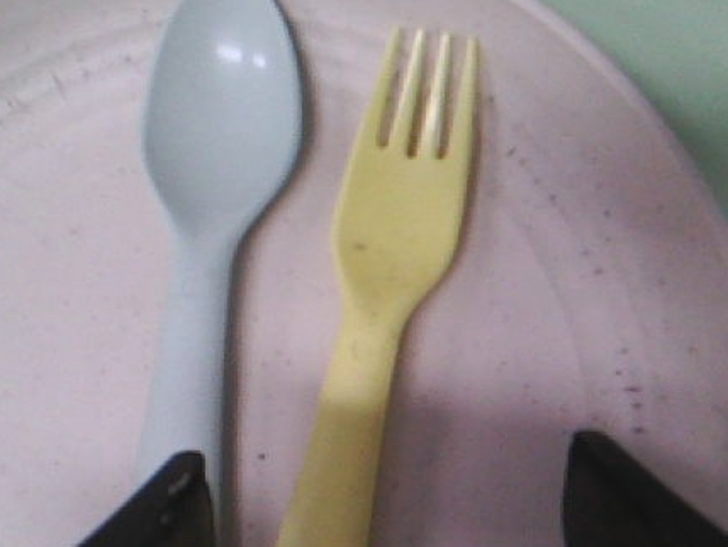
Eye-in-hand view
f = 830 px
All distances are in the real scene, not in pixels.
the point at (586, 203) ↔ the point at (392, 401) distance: 56 mm
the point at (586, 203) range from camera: 168 mm
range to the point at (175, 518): 93 mm
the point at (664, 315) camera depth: 157 mm
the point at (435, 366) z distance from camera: 168 mm
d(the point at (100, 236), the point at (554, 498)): 105 mm
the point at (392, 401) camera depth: 167 mm
